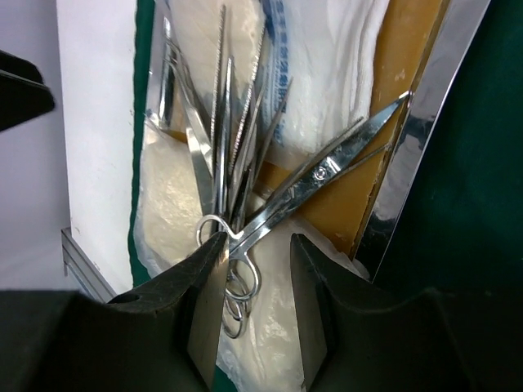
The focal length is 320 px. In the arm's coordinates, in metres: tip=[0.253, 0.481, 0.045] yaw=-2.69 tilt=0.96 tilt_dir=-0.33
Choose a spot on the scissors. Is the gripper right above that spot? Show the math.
Scissors: pixel (333, 162)
Going straight down, the gripper lands at: (279, 226)
Gap right in the image ≈ 0.024 m
Gap up in the image ≈ 0.034 m
Image right, in the arm's axes = (cos(yaw), sin(yaw)) = (cos(-2.69), sin(-2.69)) = (-0.900, -0.436)
Image up, in the arm's axes = (-sin(yaw), cos(yaw)) = (0.436, -0.900)
Move = gap right × image right + gap up × image up = 0.024 × (-0.900, -0.436) + 0.034 × (0.436, -0.900) = (-0.007, -0.041) m
New position = tip + move = (0.253, 0.481) + (-0.007, -0.041) = (0.246, 0.440) m
Distance to move = √((-0.007)² + (-0.041)²) = 0.042 m
Lined up (within 0.02 m)? 0.042 ≥ 0.02, so no
